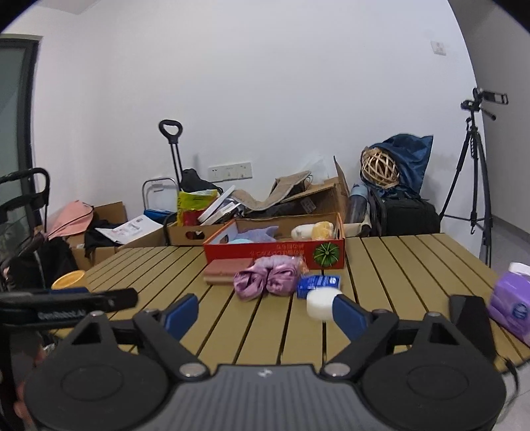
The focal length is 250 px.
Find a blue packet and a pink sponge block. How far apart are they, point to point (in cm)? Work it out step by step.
Blue packet: pixel (318, 283), depth ≈ 42.8 cm
Pink sponge block: pixel (225, 270), depth ≈ 51.9 cm
Offset in the image plane ≈ 18.0 cm
Depth offset = 51.9 - 42.8 = 9.1 cm
Distance = √(offset in the image plane² + depth offset²) = √(18.0² + 9.1²) = 20.2 cm
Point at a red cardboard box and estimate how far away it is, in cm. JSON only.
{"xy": [275, 250], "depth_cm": 54.1}
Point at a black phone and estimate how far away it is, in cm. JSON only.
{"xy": [467, 308], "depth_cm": 29.0}
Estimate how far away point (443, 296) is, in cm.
35.4
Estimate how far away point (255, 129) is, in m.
1.22
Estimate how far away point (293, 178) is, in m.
0.96
